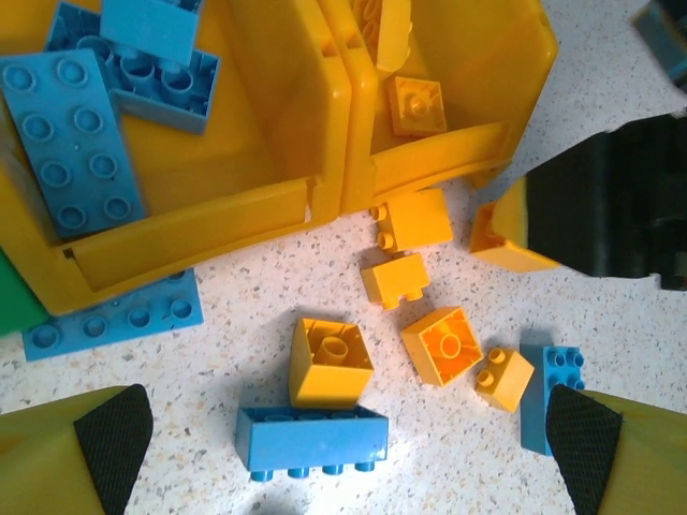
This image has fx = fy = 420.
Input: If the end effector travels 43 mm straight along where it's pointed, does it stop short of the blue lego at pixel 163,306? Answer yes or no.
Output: Yes.
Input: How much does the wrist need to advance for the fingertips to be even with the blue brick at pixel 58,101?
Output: Approx. 86 mm.
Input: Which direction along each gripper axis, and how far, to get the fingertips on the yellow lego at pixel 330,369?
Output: 9 mm left, then 56 mm down, then 75 mm forward.
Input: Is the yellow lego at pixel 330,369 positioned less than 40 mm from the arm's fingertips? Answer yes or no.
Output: No.
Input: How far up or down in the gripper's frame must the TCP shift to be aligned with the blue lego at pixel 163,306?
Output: 24 mm down.
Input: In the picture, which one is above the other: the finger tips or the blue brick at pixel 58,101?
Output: The blue brick at pixel 58,101.
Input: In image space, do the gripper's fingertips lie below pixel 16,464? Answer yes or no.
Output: No.
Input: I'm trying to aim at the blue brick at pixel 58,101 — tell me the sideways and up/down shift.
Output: 103 mm left, then 55 mm up.
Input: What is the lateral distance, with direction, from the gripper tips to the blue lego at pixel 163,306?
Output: 77 mm left.
